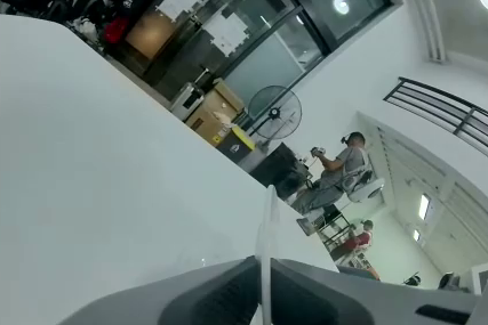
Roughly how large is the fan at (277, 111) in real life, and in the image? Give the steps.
Real size ~ 83.4 cm
Edges: (253, 119), (299, 104)
Apparent size = sqrt((299 - 253)**2 + (119 - 104)**2) = 48 px
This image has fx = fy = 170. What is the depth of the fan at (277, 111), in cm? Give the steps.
Depth = focal length * real size / apparent size = 170 * 83.4 / 48 = 295.4 cm
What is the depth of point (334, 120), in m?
2.961
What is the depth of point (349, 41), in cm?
233.6
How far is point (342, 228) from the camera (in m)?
4.584
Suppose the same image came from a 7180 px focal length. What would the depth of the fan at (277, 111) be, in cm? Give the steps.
Depth = focal length * real size / apparent size = 7180 * 83.4 / 48 = 12475.2 cm
